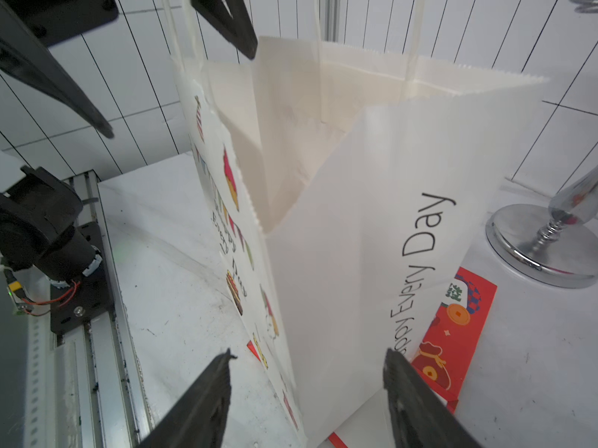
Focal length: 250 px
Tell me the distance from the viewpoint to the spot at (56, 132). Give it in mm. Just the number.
531

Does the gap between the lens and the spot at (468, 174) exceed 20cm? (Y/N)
N.

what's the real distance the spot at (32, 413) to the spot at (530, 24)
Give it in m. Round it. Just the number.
0.86

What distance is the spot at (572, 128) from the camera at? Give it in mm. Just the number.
421

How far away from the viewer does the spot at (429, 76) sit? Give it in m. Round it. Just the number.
0.13

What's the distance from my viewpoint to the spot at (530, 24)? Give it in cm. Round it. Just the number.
41

